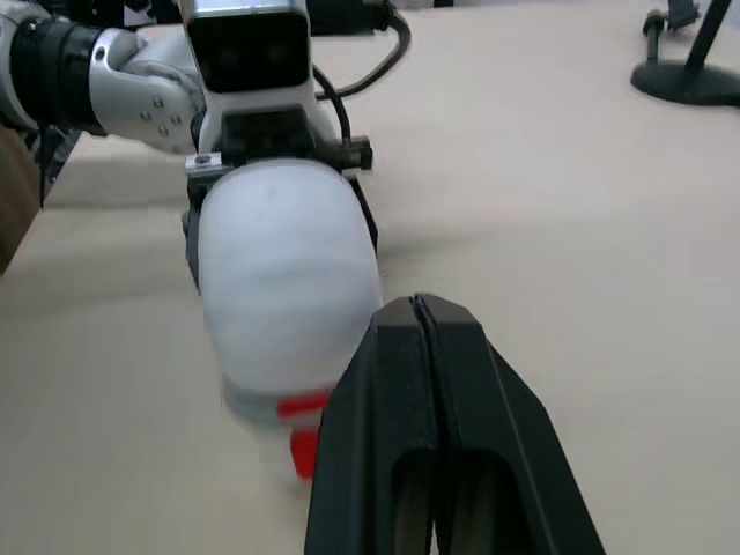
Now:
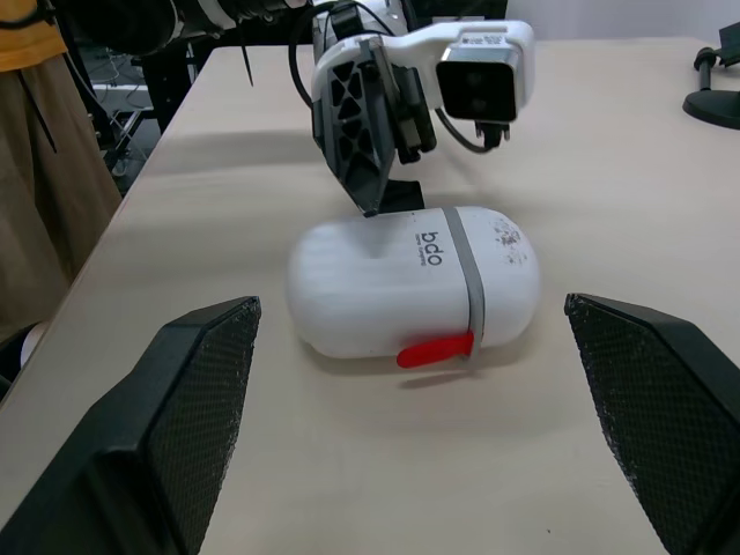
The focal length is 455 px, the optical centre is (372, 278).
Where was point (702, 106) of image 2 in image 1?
[648, 80]
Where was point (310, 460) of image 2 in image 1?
out of view
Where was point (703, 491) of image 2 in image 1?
on the gripper
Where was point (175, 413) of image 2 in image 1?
on the gripper
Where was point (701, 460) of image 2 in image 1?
on the gripper
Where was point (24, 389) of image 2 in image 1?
out of view
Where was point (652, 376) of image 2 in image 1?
on the gripper
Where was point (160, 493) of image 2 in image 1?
on the gripper
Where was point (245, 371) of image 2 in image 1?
on the gripper
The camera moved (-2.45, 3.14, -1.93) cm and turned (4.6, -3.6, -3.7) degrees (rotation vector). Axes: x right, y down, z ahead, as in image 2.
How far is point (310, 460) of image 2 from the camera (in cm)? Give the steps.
Match in image 1: out of view, so can't triangulate
Estimated depth ≈ 14.4 cm
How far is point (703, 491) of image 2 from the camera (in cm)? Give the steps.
Match in image 1: it moves with the camera, so can't triangulate
Estimated depth ≈ 6.2 cm
